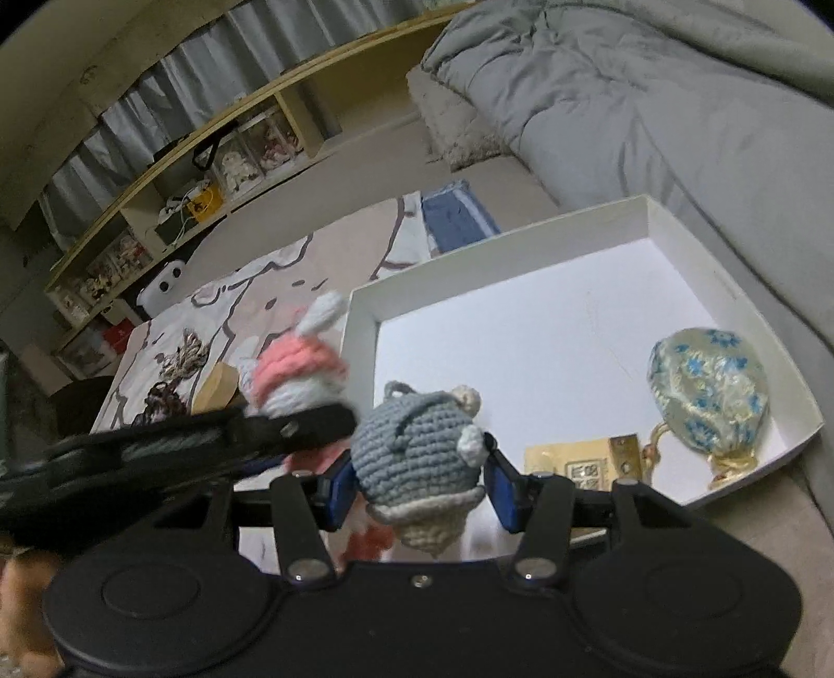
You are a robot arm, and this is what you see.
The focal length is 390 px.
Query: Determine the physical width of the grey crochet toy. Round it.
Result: I'd say 4 centimeters.
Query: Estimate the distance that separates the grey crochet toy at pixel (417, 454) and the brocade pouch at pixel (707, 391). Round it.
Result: That's roughly 20 centimeters.
